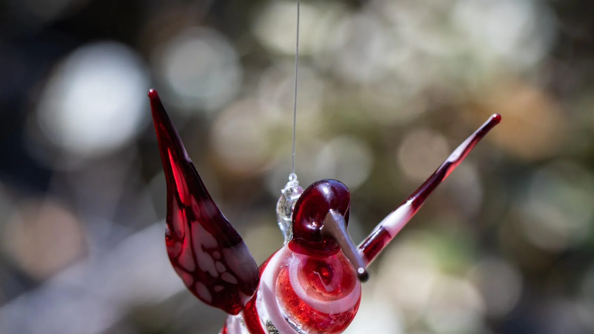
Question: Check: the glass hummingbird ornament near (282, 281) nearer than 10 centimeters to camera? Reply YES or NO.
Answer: NO

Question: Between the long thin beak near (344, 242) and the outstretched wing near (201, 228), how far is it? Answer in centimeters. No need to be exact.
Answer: 4 centimeters

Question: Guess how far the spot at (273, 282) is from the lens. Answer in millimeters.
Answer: 208 millimeters

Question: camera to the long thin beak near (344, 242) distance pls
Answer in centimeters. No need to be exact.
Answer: 19 centimeters

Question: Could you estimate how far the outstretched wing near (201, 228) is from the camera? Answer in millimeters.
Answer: 205 millimeters

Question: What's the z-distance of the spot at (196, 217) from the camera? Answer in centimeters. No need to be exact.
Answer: 20 centimeters

